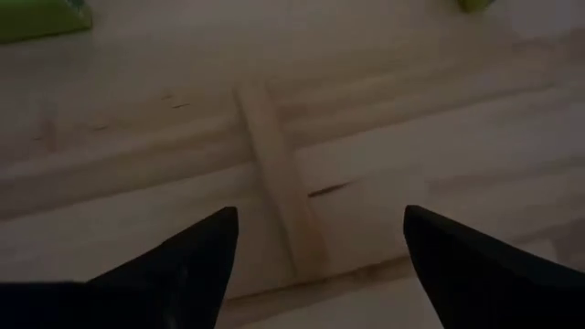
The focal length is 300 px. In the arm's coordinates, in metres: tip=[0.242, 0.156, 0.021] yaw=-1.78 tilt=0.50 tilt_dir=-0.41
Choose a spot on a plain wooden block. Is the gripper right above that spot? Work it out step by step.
Plain wooden block: pixel (284, 197)
Going straight down, the gripper lands at: (311, 217)
Gap right in the picture ≈ -0.012 m
Gap up in the picture ≈ 0.009 m
Picture right, in the arm's axes = (cos(yaw), sin(yaw)) = (cos(-1.78), sin(-1.78)) = (-0.208, -0.978)
Picture up, in the arm's axes = (-sin(yaw), cos(yaw)) = (0.978, -0.208)
Move = gap right · picture right + gap up · picture up = -0.012 · (-0.208, -0.978) + 0.009 · (0.978, -0.208) = (0.011, 0.010) m
Target = tip + move = (0.242, 0.156) + (0.011, 0.010) = (0.253, 0.166) m
Length of the move = √(0.011² + 0.010²) = 0.015 m
Lined up (within 0.02 m)? 0.015 < 0.02, so yes
